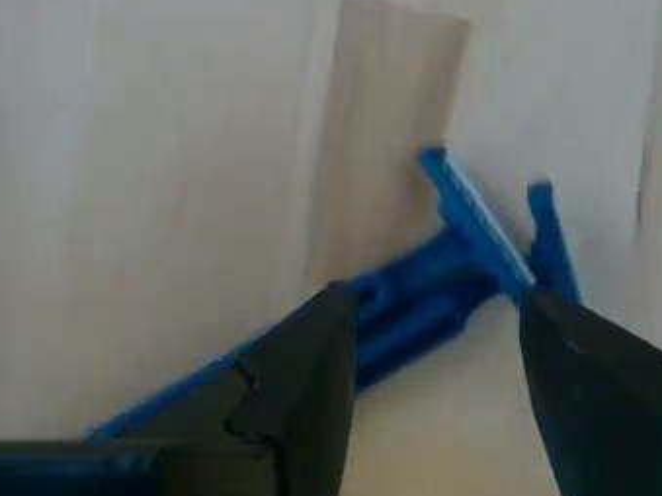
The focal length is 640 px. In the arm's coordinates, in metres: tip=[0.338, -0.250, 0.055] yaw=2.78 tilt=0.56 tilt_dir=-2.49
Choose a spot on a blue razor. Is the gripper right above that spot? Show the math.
Blue razor: pixel (438, 252)
Where the gripper would land: (379, 313)
Error right in the image ≈ 0.013 m
Error up in the image ≈ 0.013 m
Image right, in the arm's axes = (cos(yaw), sin(yaw)) = (cos(2.78), sin(2.78)) = (-0.935, 0.354)
Image up, in the arm's axes = (-sin(yaw), cos(yaw)) = (-0.354, -0.935)
Move = error right * image right + error up * image up = 0.013 * (-0.935, 0.354) + 0.013 * (-0.354, -0.935) = (-0.017, -0.008) m
Goal = tip + move = (0.338, -0.250) + (-0.017, -0.008) = (0.321, -0.258) m
Distance to move = sqrt((-0.017)^2 + (-0.008)^2) = 0.019 m
Lined up (within 0.02 m)? 0.019 < 0.02, so yes
